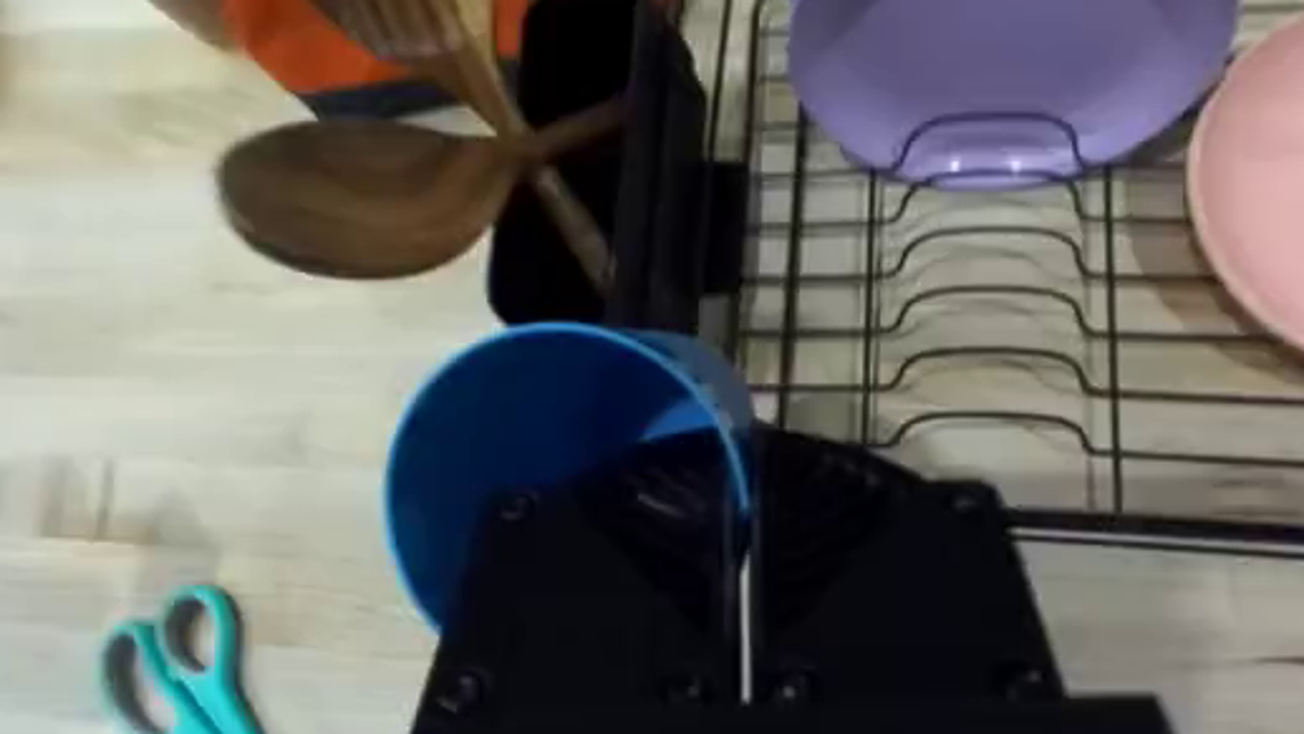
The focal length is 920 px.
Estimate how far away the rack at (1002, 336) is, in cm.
44.7
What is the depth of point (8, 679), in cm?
49.8
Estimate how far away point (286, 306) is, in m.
0.520
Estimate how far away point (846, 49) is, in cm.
40.8
